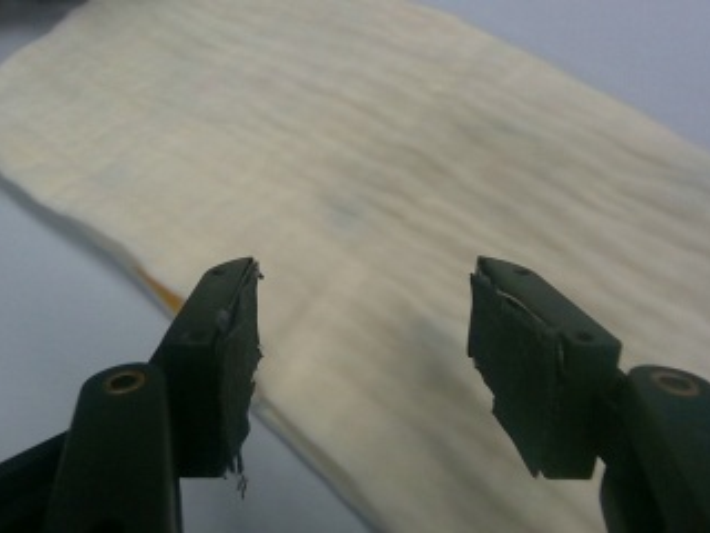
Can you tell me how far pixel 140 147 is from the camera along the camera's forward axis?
0.176 metres

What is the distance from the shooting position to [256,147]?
174 millimetres

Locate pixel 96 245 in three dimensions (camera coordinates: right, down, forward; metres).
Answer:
(-0.088, -0.007, 0.158)

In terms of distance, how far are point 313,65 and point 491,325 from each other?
14.0 cm

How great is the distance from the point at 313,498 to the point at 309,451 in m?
0.011

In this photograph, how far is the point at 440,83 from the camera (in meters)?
0.185

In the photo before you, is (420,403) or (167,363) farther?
(420,403)

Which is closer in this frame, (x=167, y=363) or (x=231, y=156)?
(x=167, y=363)

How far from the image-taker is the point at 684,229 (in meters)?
0.155

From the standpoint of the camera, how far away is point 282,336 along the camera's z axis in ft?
0.465

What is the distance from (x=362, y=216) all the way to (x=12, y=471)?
0.120 meters

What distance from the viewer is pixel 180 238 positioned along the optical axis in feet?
0.515

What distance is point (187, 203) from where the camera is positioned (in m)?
0.164

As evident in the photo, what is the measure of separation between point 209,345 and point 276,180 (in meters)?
0.107

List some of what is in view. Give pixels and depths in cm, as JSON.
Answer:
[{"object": "cloth", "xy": [387, 167], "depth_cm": 16.9}]

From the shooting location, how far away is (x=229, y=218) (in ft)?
0.526

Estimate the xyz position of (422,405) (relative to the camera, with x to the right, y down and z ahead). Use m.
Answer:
(0.018, 0.038, 0.132)

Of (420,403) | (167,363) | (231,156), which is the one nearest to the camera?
(167,363)
